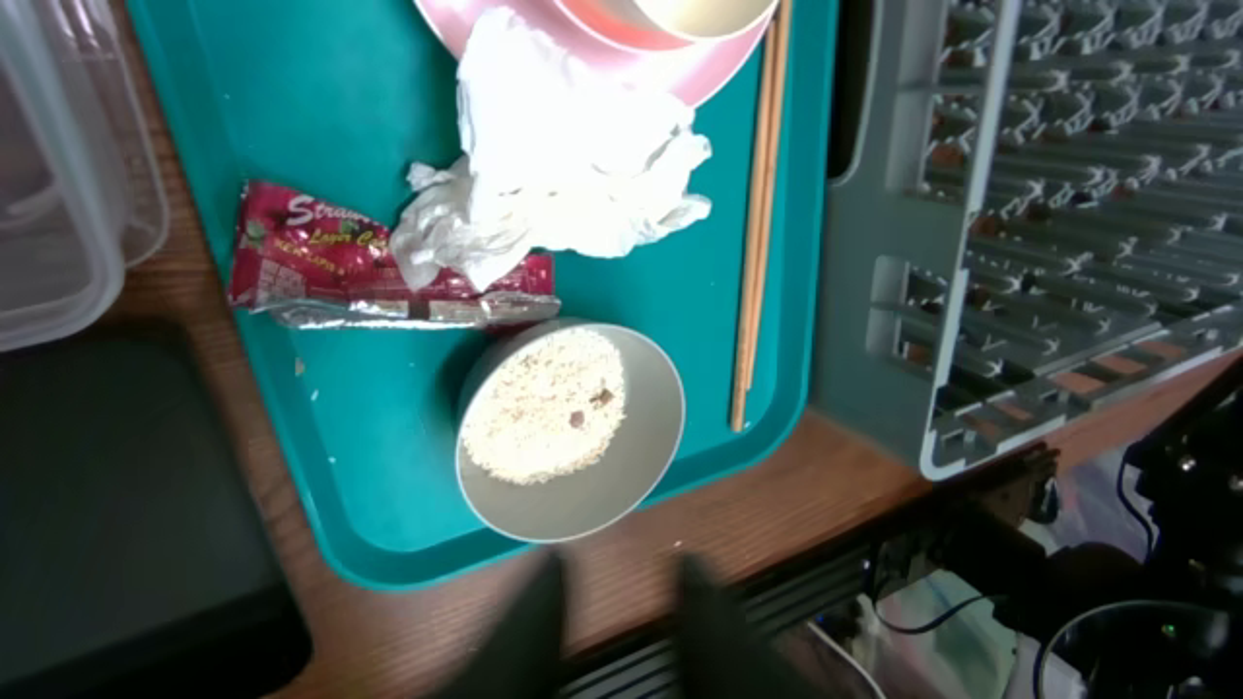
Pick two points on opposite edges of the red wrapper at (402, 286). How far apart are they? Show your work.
Actual span: about 12.2 cm
Opposite edges: (238, 243), (534, 321)
Apparent span = sqrt((534 - 238)^2 + (321 - 243)^2) = 306 px
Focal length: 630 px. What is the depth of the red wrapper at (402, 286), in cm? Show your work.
Depth = focal length * actual span / apparent span = 630 * 12.2 / 306 = 25.1 cm
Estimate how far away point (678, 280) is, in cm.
35.6
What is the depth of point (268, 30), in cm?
23.2
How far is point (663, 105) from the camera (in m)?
0.278
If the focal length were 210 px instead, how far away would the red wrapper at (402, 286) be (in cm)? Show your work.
Depth = focal length * actual span / apparent span = 210 * 12.2 / 306 = 8.4 cm
